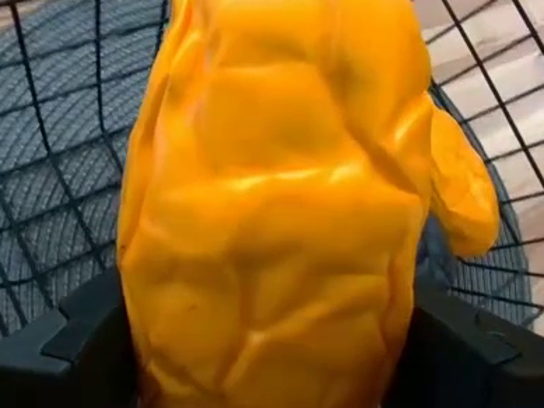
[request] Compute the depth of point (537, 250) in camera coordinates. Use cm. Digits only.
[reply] 33.3
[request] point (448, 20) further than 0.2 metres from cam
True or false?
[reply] True.
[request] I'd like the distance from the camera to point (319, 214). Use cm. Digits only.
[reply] 6.7
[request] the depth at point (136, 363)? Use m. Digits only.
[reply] 0.081
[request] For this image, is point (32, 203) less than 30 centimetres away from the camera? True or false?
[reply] True.
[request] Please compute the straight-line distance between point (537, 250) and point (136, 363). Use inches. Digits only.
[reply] 12.8
